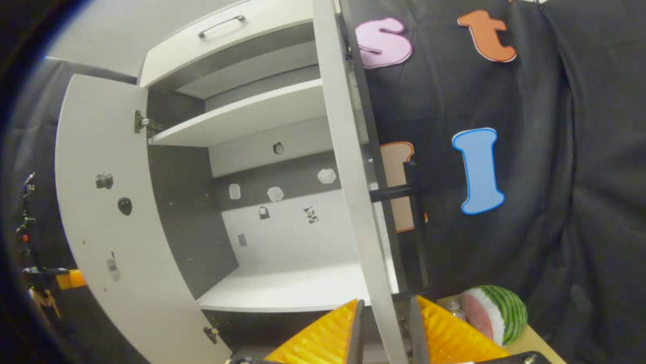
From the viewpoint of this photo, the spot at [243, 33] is 16.5 inches away.
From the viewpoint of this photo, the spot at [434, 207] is 24.9 inches away.
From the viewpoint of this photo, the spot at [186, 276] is 20.2 inches away.
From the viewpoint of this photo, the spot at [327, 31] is 5.4 inches away.
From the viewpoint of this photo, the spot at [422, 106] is 23.6 inches away.
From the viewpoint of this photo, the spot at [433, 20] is 21.9 inches away.
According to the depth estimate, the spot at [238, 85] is 27.1 inches from the camera.
